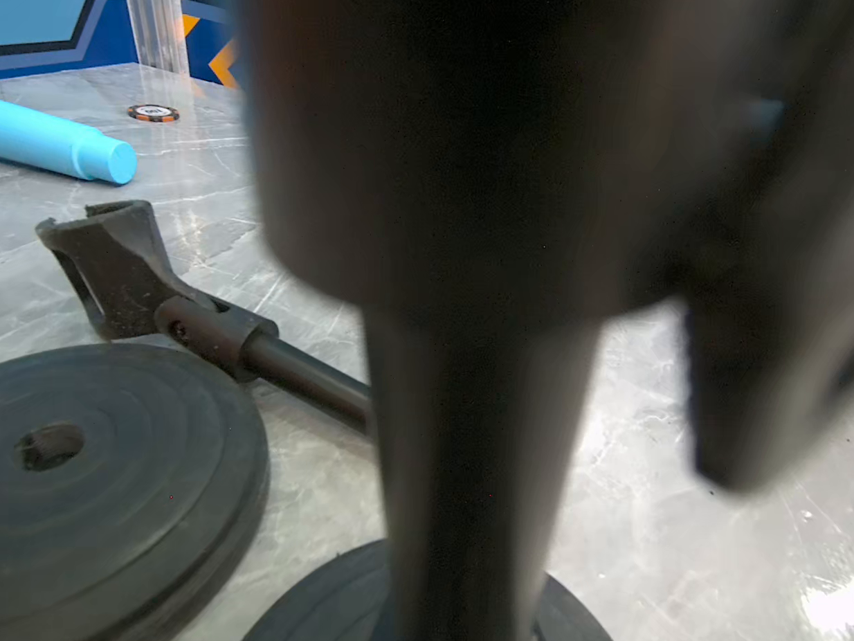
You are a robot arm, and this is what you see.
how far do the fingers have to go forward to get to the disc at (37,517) Around 0.9in to go.
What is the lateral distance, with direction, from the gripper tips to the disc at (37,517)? Probably 4.2in left.
